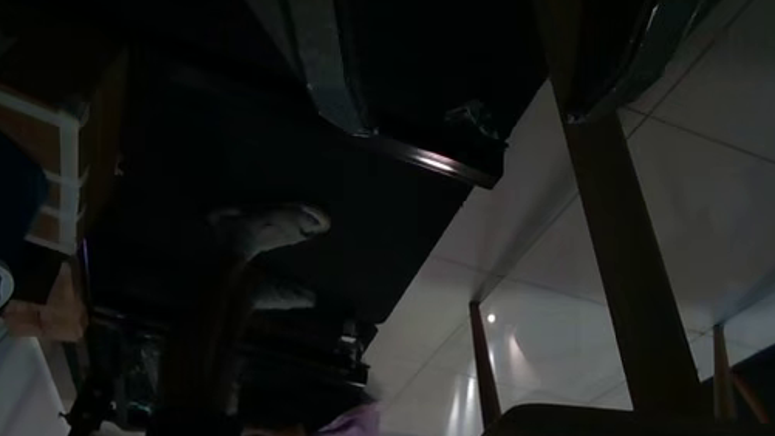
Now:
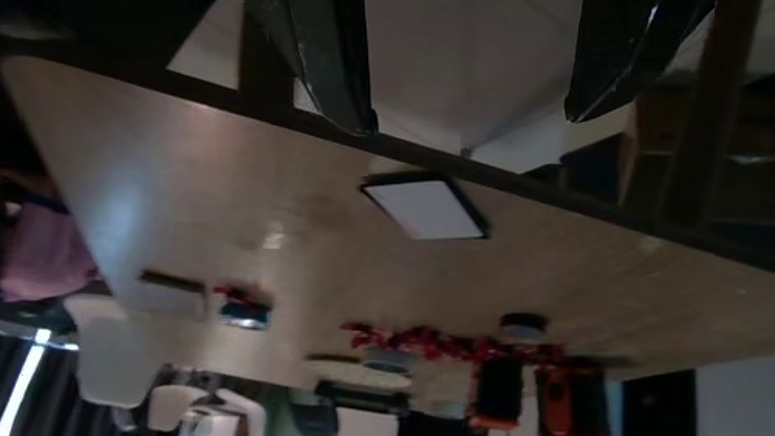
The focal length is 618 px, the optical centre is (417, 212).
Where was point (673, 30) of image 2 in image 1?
on the gripper
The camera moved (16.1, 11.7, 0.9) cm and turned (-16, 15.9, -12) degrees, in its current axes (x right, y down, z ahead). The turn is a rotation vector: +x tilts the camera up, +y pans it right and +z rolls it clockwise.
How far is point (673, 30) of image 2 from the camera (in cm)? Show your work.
In image 1: it moves with the camera, so can't triangulate
Estimated depth ≈ 7.6 cm
